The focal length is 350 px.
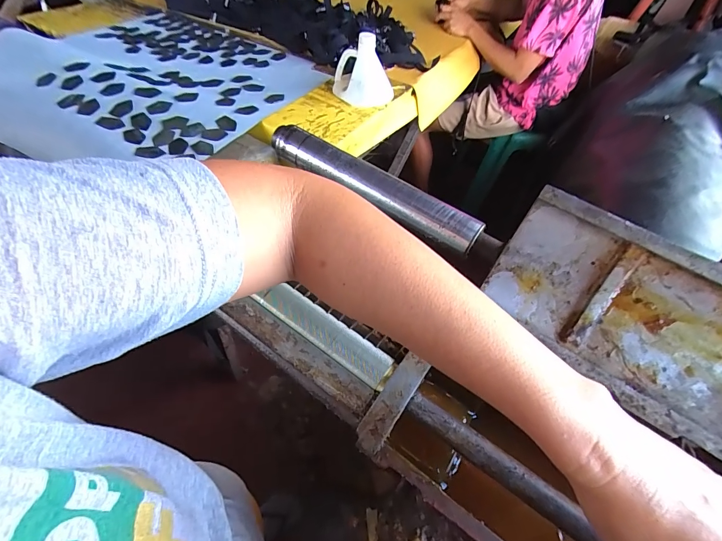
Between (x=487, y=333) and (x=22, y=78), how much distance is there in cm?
123.3

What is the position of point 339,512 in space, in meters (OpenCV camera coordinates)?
(-0.063, 0.716, 1.038)

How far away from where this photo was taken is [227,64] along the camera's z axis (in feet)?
3.43

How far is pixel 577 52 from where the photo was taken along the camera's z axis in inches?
48.72

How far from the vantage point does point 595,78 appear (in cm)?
165.7

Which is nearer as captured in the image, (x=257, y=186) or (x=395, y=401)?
(x=257, y=186)

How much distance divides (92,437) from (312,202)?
0.18 m

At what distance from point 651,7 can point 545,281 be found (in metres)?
2.60

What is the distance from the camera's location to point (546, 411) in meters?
0.17

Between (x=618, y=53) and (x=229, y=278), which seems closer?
(x=229, y=278)

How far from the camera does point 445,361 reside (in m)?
0.19

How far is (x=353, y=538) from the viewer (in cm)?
104.5

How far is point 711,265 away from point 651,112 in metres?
1.15

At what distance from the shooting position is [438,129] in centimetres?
154.8

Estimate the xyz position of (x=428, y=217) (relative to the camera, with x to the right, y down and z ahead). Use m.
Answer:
(0.063, -0.050, 0.332)

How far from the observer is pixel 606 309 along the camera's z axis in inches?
10.65

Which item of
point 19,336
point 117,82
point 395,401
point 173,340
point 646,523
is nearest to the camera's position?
point 19,336

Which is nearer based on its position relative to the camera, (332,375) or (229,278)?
(229,278)

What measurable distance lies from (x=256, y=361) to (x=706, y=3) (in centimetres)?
269.0

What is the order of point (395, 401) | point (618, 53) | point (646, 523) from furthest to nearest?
point (618, 53)
point (395, 401)
point (646, 523)

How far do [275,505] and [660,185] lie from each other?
1.32m

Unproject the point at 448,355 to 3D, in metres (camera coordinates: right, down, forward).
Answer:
(0.047, 0.045, 0.187)

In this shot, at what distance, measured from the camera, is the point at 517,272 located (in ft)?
0.96
